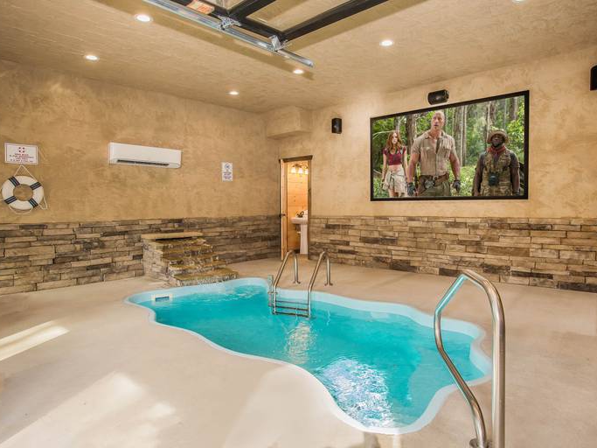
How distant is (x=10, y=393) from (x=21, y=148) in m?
3.77

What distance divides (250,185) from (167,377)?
17.6 feet

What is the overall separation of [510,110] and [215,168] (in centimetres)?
484

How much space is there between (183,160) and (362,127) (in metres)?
3.17

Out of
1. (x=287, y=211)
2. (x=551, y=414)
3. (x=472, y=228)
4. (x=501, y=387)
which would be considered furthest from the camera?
(x=287, y=211)

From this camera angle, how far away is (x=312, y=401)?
2.07 meters

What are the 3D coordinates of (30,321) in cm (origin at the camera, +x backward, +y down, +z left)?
(-371, 95, 260)

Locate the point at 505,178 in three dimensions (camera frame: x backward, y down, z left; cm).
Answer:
(-502, -63, -283)

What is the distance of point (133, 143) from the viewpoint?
5.92 meters

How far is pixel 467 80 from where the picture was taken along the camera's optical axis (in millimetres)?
5309

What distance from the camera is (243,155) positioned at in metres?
7.38

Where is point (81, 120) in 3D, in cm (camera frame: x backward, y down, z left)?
(-541, -147, 308)

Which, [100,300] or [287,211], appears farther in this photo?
[287,211]

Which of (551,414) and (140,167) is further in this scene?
(140,167)

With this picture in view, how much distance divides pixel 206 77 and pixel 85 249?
302 cm

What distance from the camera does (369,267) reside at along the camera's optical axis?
21.6ft

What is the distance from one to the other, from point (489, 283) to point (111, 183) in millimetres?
5615

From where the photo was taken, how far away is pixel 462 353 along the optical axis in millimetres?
3159

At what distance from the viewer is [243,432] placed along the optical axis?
182 cm

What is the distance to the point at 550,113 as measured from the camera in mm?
4680

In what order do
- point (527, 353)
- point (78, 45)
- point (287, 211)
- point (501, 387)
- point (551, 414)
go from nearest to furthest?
point (501, 387) < point (551, 414) < point (527, 353) < point (78, 45) < point (287, 211)

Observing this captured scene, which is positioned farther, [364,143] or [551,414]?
[364,143]

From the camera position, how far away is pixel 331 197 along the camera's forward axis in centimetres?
709
